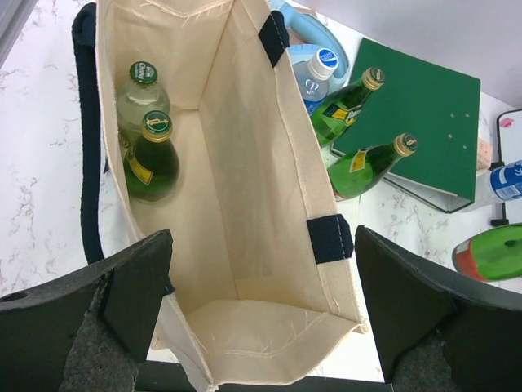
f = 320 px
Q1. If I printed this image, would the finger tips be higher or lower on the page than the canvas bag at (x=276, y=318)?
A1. Higher.

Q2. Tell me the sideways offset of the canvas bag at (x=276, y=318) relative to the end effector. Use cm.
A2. 1.1 centimeters to the right.

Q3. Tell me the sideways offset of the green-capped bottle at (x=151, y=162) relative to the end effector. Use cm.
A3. 11.9 centimeters to the left.

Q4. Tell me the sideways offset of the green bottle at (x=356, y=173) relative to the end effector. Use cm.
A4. 13.6 centimeters to the right.

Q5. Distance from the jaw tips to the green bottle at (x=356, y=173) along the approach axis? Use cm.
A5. 24.8 centimeters.

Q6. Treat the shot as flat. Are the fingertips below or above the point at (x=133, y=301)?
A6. Above.

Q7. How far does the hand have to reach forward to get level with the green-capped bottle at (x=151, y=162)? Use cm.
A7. 16.3 centimeters.

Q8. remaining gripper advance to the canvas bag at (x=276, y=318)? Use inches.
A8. 0.6 inches.

